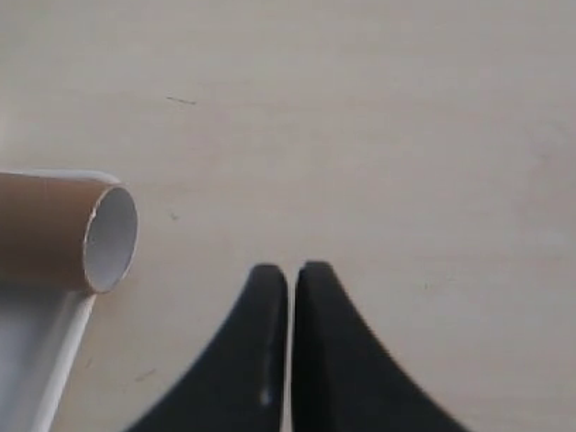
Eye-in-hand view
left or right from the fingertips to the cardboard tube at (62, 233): left
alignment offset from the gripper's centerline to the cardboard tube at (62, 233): 9.7 cm to the left; 7.3 cm down
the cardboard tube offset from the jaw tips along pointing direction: 16.1 cm
